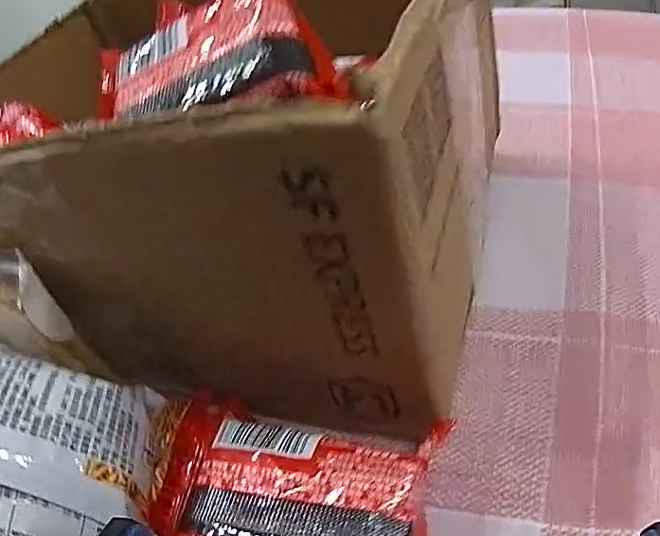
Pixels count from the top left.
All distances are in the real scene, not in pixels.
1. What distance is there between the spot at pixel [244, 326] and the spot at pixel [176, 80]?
2.6 inches
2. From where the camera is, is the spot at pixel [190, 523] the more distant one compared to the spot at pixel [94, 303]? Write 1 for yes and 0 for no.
0
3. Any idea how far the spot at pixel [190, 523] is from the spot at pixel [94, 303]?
2.6 inches
